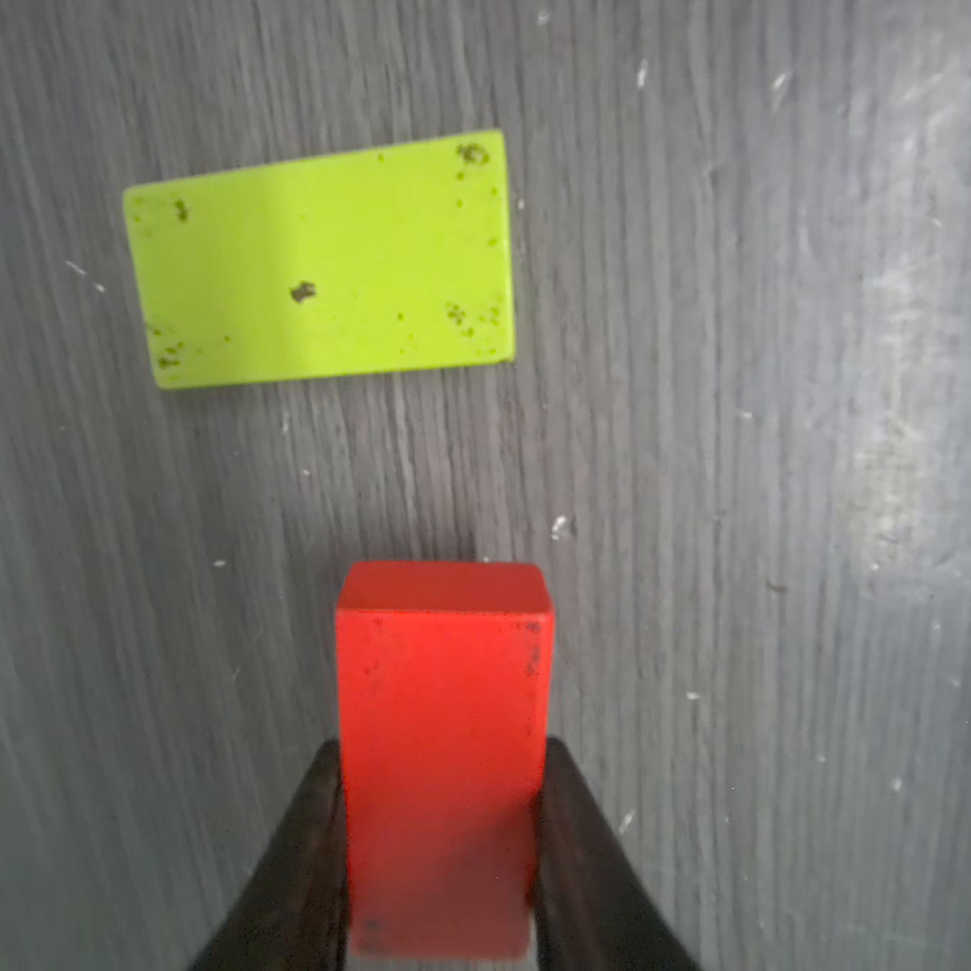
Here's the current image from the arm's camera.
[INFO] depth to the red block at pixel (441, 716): 7.7 cm
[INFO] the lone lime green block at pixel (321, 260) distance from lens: 8.0 cm
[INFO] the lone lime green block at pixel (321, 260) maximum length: 5.8 cm
